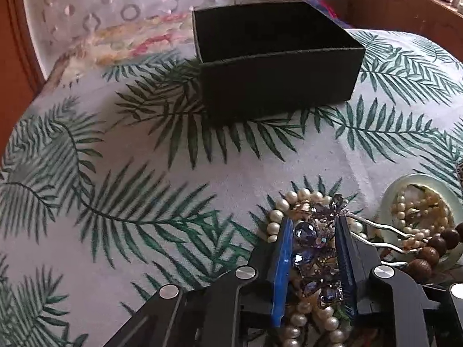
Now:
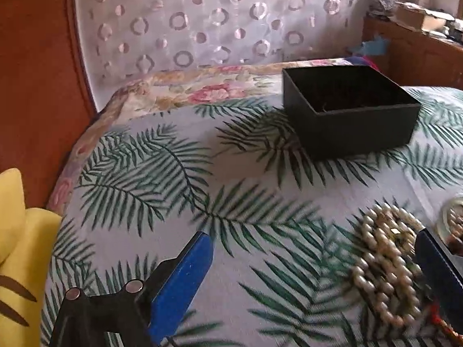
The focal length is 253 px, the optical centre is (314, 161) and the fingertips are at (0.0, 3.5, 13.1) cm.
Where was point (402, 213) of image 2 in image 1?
[326, 202]
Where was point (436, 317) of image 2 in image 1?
out of view
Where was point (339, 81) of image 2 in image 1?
[256, 22]
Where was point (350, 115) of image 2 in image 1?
[253, 62]
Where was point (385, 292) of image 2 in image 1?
[295, 326]
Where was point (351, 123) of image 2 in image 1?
[258, 72]
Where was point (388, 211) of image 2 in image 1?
[305, 199]
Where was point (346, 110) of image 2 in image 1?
[249, 57]
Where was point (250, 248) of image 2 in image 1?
[130, 256]
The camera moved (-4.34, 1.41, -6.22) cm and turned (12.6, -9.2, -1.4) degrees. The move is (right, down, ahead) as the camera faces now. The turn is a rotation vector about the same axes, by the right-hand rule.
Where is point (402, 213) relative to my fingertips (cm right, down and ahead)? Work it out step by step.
Match in image 1: (326, 202)
Lens distortion: small
Without the rotation = (326, 202) rotated by (-12.6, 9.2, 1.4) degrees = (368, 265)
Shift in y = 265 - 213 = 52 px
Pixels from centre = 265 - 161 = 104 px
Depth = (focal length * move down - pixels from centre * move ahead) / shift = (253 * 1.41 - 104 * (-6.22)) / 52 = (356.73 - (-646.88)) / 52 = 1003.61 / 52 = 19.3 cm
Right of the camera ~ 7.1 cm
Down from the camera ~ 4.2 cm
Offset = (right, down, depth) - fingertips = (7.1, 4.2, 19.3) - (0.0, 3.5, 13.1) = (7.1, 0.7, 6.2) cm
Would the fingertips close on that exact spot? no
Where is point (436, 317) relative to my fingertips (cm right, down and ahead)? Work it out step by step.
Match in image 1: out of view, so can't triangulate
Depth by eye ~ 13.2 cm
Right of the camera ~ 8.2 cm
Down from the camera ~ 10.5 cm
Offset = (right, down, depth) - fingertips = (8.2, 10.5, 13.2) - (0.0, 3.5, 13.1) = (8.2, 7.0, 0.1) cm
Would the fingertips close on that exact spot? no
